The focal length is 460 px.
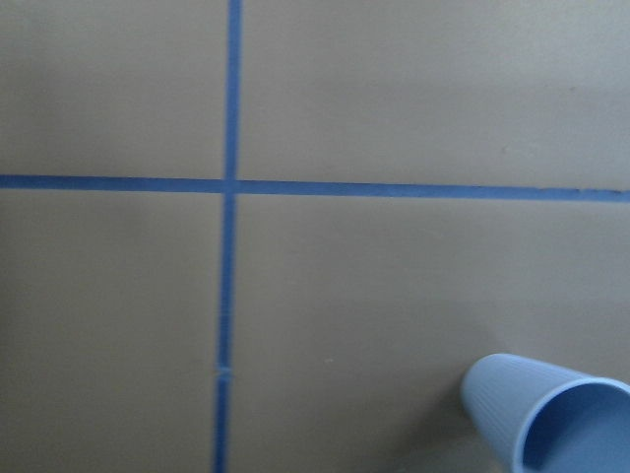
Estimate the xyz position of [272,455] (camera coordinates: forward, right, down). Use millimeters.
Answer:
(332, -31, 157)

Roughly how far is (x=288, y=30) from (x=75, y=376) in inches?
11.52

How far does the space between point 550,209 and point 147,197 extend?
0.301 meters

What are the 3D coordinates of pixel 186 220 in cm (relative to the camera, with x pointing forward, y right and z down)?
(33.0, -9.3, -1.4)

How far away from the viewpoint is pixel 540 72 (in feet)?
1.147

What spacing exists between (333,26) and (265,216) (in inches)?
5.88

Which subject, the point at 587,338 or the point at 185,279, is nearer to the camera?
the point at 185,279

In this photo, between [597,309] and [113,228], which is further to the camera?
[597,309]

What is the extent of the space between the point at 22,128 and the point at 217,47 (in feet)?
0.489

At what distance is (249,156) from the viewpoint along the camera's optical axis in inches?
13.12

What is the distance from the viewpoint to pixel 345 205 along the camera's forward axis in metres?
0.338

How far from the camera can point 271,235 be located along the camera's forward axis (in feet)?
1.096

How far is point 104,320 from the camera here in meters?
0.325

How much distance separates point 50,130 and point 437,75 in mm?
284

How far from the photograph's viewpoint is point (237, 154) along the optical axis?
33.3 cm

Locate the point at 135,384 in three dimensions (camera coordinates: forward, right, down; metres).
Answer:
(0.326, -0.128, 0.104)

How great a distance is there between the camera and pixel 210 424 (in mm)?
329

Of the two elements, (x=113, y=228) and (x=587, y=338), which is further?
(x=587, y=338)

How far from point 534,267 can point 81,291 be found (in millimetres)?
333

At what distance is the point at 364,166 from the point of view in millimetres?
339

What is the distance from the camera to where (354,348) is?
33.8 centimetres
